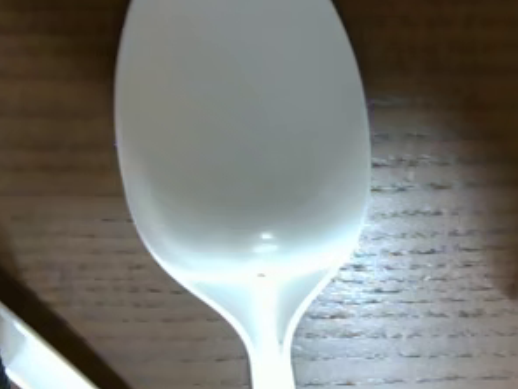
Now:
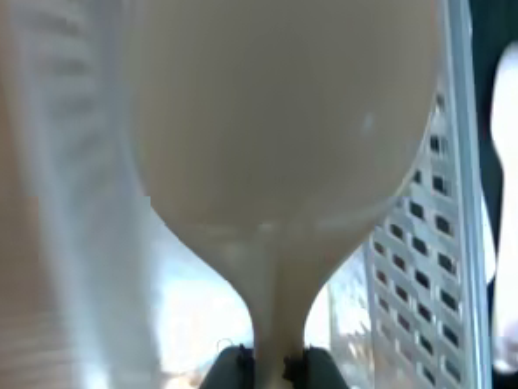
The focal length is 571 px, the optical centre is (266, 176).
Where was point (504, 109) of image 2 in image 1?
out of view
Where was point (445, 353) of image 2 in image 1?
out of view
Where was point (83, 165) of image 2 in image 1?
out of view
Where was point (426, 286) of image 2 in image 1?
out of view
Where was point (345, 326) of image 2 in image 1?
out of view
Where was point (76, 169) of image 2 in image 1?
out of view
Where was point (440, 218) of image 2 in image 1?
out of view
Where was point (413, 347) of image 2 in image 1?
out of view
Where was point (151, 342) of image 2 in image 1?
out of view
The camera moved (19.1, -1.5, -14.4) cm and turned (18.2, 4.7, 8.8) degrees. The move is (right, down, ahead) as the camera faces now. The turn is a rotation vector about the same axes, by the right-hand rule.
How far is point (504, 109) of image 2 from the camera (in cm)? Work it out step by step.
In image 1: out of view, so can't triangulate
Estimated depth: about 25.7 cm
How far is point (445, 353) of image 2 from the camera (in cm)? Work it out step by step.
In image 1: out of view, so can't triangulate
Estimated depth: about 20.3 cm
